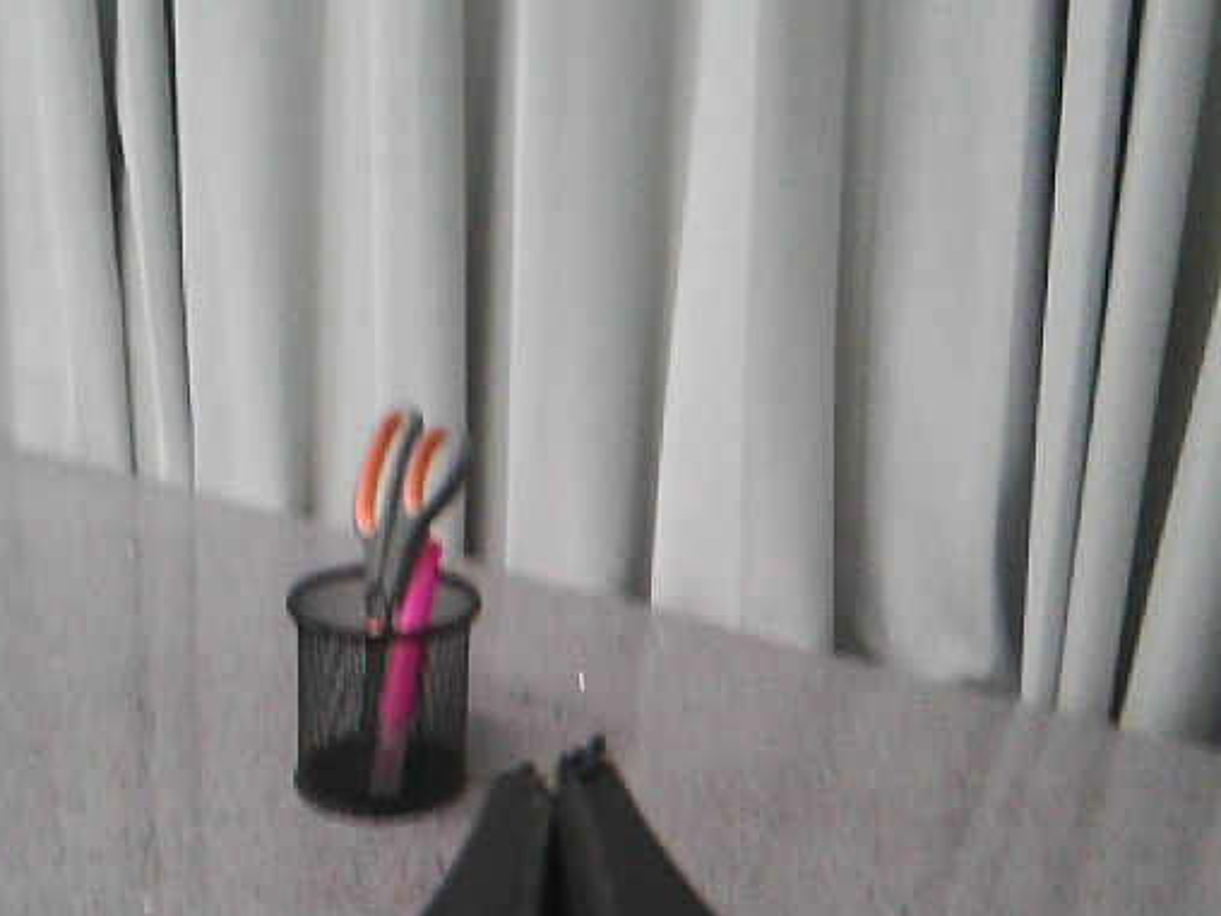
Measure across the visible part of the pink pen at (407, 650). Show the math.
Actual size ≈ 12.0 cm
Edge pixels: (382, 797), (426, 541)
Apparent size = √((426 − 382)² + (797 − 541)²) = 260 px
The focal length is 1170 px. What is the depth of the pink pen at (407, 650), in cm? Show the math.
Distance = focal length × actual size ÷ apparent size = 1170 × 12.0 ÷ 260 = 54.0 cm
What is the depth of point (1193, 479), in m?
0.662
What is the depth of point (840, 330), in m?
0.735
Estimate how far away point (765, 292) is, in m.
0.713
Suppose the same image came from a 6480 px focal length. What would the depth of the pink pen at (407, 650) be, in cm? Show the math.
Distance = focal length × actual size ÷ apparent size = 6480 × 12.0 ÷ 260 = 299.1 cm
